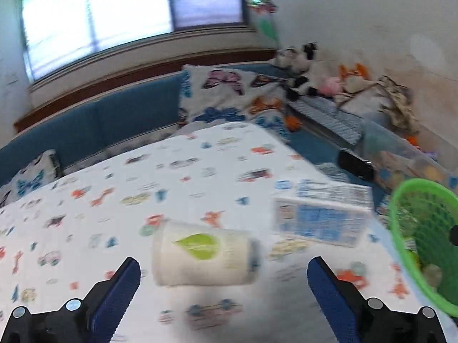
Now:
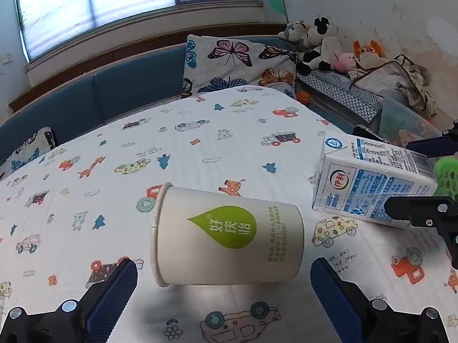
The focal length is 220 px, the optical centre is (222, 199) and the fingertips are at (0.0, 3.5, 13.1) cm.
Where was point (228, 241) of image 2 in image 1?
[199, 256]
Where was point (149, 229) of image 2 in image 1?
[150, 248]
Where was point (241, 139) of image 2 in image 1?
[222, 176]
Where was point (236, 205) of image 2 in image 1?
[207, 232]
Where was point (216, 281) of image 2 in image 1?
[196, 283]
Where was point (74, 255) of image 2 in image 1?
[92, 267]
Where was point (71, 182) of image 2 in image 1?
[85, 209]
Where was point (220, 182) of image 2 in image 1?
[202, 214]
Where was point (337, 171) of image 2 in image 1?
[284, 206]
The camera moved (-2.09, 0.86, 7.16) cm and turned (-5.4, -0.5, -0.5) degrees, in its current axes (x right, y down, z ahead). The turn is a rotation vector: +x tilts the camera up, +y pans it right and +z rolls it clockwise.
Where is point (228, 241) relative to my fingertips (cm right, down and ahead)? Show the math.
Match in image 1: (199, 256)
Lens distortion: small
With the camera's turn undone = (199, 256) rotated by (5.4, 0.5, 0.5) degrees = (201, 234)
Disparity in x = 201 - 228 = -27 px
Pixels from centre = 201 - 222 = -21 px
Depth = (focal length × move right - pixels from centre × move ahead) / disparity = (220 × (-2.09) - (-21) × 7.16) / (-27) = (-459.8 - (-150.36)) / (-27) = -309.44 / (-27) = 11.5 cm
Right of the camera = (x - centre x) × depth / focal length = (228 - 222) × 11.5 / 220 = 0.3 cm
Down from the camera = (y - centre y) × depth / focal length = (241 - 199) × 11.5 / 220 = 2.2 cm
From the fingertips = (right, down, depth) - fingertips = (0.3, 2.2, 11.5) - (0.0, 3.5, 13.1) = (0.3, -1.3, -1.6) cm
Between the fingers? maybe
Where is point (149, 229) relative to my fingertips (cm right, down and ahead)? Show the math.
Match in image 1: (150, 248)
Lens distortion: small
With the camera's turn undone = (150, 248) rotated by (5.4, 0.5, 0.5) degrees = (153, 226)
Disparity in x = 153 - 149 = 4 px, too small to triangulate
Estimated depth ≈ 19.4 cm
Right of the camera ≈ -6.7 cm
Down from the camera ≈ 2.8 cm
From the fingertips = (right, down, depth) - fingertips = (-6.7, 2.8, 19.4) - (0.0, 3.5, 13.1) = (-6.7, -0.7, 6.3) cm
Between the fingers? no
